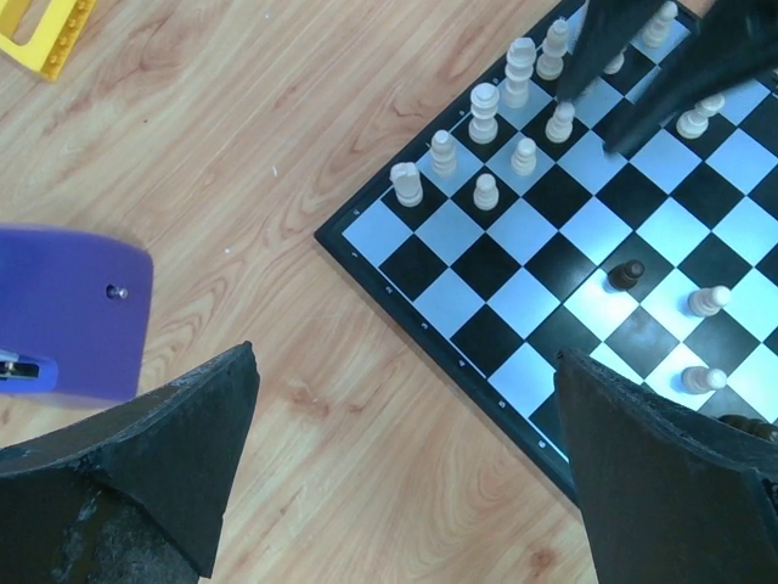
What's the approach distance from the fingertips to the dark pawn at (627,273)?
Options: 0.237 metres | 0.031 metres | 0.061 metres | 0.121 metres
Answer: 0.121 metres
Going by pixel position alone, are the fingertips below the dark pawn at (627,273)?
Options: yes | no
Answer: yes
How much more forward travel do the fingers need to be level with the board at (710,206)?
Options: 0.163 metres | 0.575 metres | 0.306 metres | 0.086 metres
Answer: 0.163 metres
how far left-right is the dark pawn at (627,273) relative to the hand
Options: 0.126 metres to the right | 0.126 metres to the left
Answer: 0.126 metres to the right
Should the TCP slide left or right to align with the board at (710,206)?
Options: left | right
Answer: right
